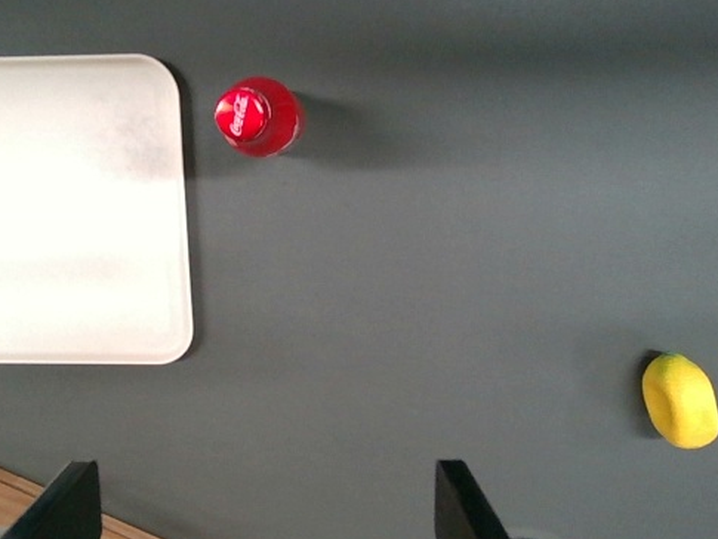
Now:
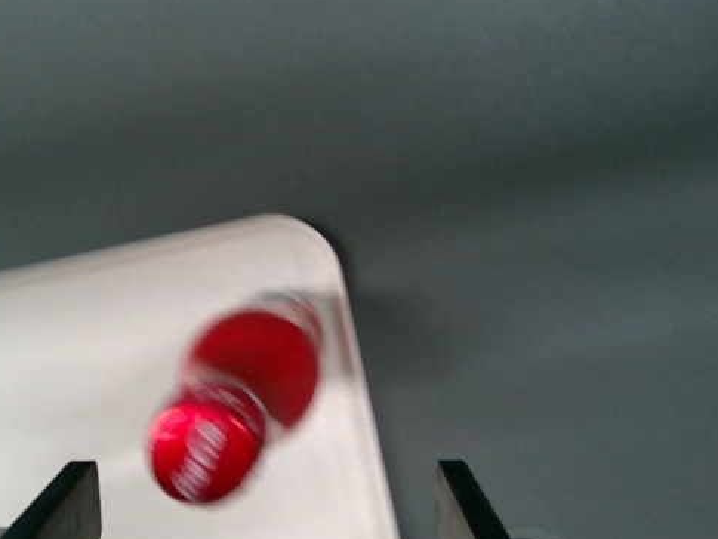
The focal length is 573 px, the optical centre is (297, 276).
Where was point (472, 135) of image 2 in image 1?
[285, 27]
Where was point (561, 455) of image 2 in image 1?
[303, 248]
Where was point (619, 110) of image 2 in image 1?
[384, 30]
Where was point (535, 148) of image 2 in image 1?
[324, 45]
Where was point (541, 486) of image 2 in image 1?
[286, 265]
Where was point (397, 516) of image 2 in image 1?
[195, 266]
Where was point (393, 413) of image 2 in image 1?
[203, 201]
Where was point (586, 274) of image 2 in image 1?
[340, 136]
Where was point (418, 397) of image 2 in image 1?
[220, 194]
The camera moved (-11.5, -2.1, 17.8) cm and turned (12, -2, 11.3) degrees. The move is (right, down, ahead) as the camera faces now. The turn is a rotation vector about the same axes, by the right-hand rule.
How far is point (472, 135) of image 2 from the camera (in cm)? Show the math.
Same point in image 1: (285, 27)
Lens distortion: small
Without the rotation = (285, 27) rotated by (-12, 2, -11.3) degrees = (271, 164)
Disparity in x = 271 - 472 = -201 px
Pixels from centre = 271 - 297 = -26 px
Depth = (focal length * move right - pixels from centre * move ahead) / disparity = (573 * (-11.5) - (-26) * 17.8) / (-201) = (-6589.5 - (-462.8)) / (-201) = -6126.7 / (-201) = 30.5 cm
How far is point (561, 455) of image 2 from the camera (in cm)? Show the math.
Same point in image 1: (303, 248)
Lens distortion: small
Without the rotation = (303, 248) rotated by (-12, 2, -11.3) degrees = (329, 365)
Disparity in x = 329 - 561 = -232 px
Pixels from centre = 329 - 297 = 32 px
Depth = (focal length * move right - pixels from centre * move ahead) / disparity = (573 * (-11.5) - 32 * 17.8) / (-232) = (-6589.5 - 569.6) / (-232) = -7159.1 / (-232) = 30.9 cm
